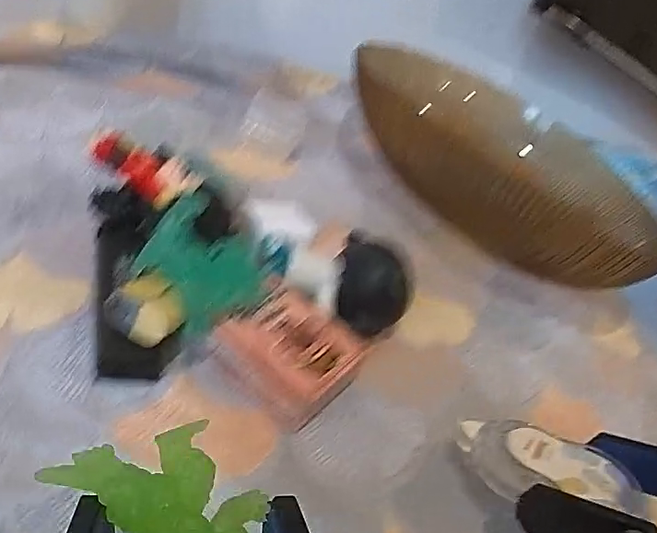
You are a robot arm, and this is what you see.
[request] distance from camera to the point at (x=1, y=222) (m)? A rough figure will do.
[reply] 0.22 m
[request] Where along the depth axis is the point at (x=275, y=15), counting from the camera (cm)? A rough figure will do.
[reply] 47 cm
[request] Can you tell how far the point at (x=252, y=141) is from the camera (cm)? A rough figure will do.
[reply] 37 cm
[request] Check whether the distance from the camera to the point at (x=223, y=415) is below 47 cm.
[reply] yes
